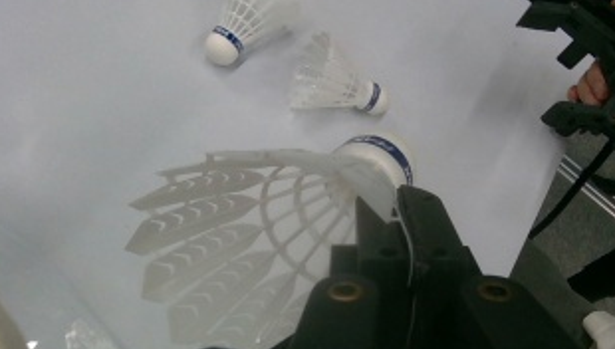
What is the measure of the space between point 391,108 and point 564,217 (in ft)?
3.974

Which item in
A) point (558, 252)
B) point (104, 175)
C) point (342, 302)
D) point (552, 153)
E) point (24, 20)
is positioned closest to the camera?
point (342, 302)

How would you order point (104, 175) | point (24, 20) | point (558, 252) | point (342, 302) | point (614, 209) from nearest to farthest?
point (342, 302) → point (104, 175) → point (24, 20) → point (558, 252) → point (614, 209)

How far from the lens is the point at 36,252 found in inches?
10.68

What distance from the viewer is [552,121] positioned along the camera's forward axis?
314mm

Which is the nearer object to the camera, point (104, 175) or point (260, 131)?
point (104, 175)

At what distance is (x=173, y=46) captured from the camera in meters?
0.352

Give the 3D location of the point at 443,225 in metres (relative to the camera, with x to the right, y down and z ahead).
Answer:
(0.030, 0.011, 0.091)

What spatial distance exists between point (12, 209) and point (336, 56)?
23.1cm

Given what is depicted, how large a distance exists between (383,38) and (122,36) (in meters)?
0.228

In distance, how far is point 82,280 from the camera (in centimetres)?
27.1

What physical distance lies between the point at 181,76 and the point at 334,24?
0.500 ft

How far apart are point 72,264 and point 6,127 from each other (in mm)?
99

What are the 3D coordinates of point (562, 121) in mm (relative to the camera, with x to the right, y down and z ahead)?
(194, -41, 311)

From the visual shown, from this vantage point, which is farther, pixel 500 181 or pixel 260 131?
pixel 500 181

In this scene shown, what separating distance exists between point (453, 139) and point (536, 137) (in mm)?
105

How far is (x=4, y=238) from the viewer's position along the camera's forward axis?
27.0 cm

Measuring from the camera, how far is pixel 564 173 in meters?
1.369

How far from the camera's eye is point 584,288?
631mm

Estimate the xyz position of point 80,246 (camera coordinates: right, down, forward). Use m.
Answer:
(-0.139, 0.045, 0.279)

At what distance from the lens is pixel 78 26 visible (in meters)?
0.336

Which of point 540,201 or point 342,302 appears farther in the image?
point 540,201

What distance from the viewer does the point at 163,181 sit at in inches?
12.18
